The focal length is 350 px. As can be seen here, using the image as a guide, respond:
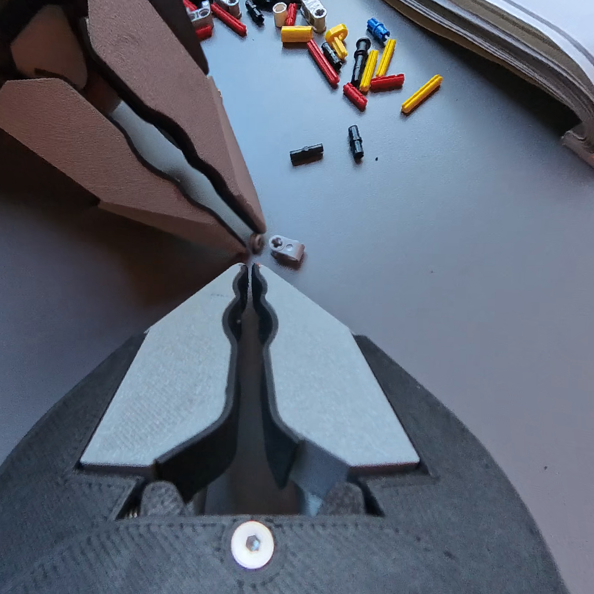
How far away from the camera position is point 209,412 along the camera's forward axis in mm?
72

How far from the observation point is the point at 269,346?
9.4 centimetres

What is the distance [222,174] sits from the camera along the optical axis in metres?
0.137

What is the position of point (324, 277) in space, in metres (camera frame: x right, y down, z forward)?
(0.011, -0.008, 0.159)

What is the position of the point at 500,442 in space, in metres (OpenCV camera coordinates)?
(0.071, 0.053, 0.137)

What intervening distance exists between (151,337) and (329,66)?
16.9cm

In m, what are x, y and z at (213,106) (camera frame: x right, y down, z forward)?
(-0.032, -0.071, 0.130)

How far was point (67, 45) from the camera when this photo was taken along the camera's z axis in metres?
0.116

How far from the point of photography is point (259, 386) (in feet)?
0.480

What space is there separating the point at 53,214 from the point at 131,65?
0.345 ft

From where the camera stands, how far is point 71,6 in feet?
0.361

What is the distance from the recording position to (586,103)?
15.4 cm

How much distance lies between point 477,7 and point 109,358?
0.207 m

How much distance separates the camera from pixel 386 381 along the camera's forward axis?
85mm

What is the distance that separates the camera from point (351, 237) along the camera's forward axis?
0.164 metres

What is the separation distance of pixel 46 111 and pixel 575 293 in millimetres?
200
